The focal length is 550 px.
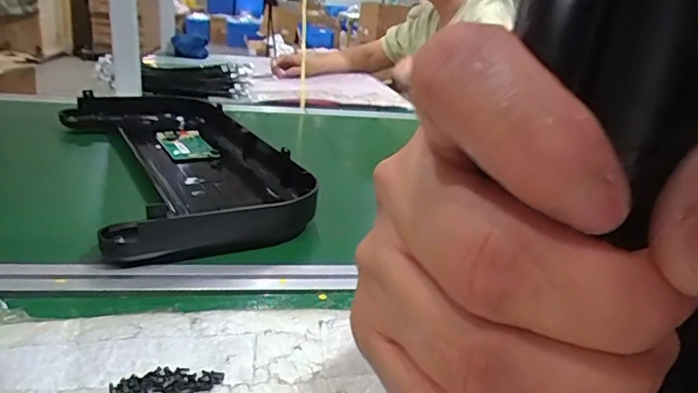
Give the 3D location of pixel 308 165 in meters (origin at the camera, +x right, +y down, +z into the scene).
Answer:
(-0.084, -0.066, 1.145)

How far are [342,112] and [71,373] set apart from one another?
0.83 m

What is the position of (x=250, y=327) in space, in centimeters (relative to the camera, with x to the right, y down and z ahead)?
(-6.5, 8.7, 36.0)

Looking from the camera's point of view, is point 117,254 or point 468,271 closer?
point 468,271

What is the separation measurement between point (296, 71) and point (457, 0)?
0.46 meters

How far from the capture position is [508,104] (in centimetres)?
8.9

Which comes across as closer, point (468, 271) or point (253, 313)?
point (468, 271)

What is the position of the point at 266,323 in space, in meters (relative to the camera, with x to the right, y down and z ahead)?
(-0.055, 0.085, 0.367)

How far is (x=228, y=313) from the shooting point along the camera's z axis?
0.38 metres

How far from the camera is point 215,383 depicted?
309 millimetres

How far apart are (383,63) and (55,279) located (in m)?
1.30

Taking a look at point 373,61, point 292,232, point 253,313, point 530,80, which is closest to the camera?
point 530,80

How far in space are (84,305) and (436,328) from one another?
0.35m

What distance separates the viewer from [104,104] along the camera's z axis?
80.9 centimetres

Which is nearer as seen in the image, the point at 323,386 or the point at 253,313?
the point at 323,386

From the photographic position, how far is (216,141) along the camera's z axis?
2.517ft

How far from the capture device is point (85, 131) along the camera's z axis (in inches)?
30.89

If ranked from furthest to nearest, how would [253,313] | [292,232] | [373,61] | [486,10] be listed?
[373,61], [486,10], [292,232], [253,313]

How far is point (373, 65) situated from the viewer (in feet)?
5.15

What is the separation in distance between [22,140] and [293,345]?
0.65m

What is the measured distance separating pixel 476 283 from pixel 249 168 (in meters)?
0.61

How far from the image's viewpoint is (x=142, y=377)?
1.010 feet

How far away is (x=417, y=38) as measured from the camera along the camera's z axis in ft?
5.20
